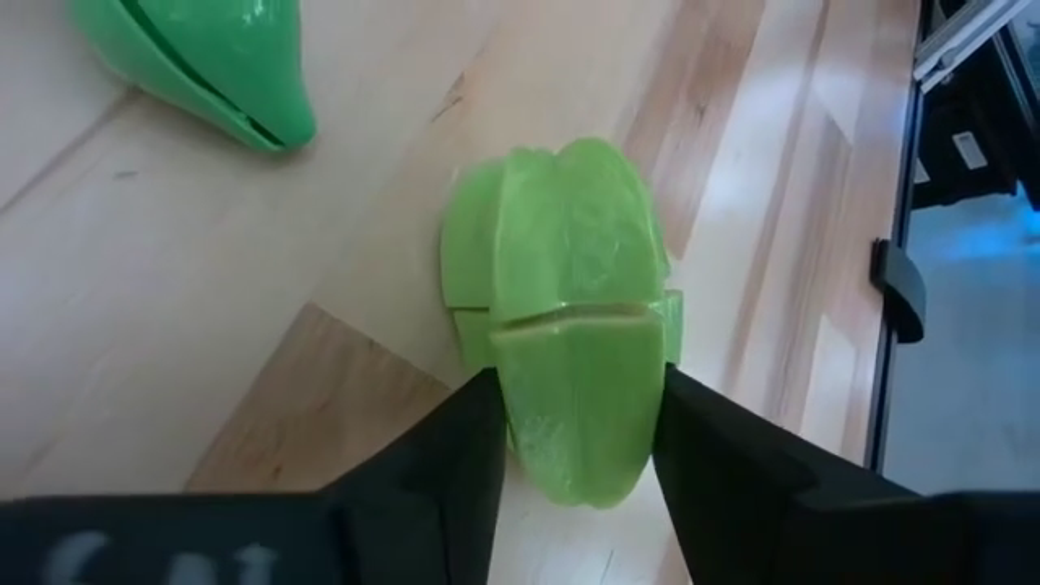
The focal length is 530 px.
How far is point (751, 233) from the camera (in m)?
0.20
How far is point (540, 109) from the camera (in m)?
0.14
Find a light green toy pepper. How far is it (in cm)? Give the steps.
Location: (554, 260)
Edges: (517, 149), (623, 498)
Size in the image = sqrt((623 - 517)^2 + (498 - 149)^2) = 365 px
Physical size: about 7.0 cm
Depth = focal length * physical size / size in the image = 530 * 7.0 / 365 = 10.2 cm
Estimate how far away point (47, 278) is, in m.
0.08
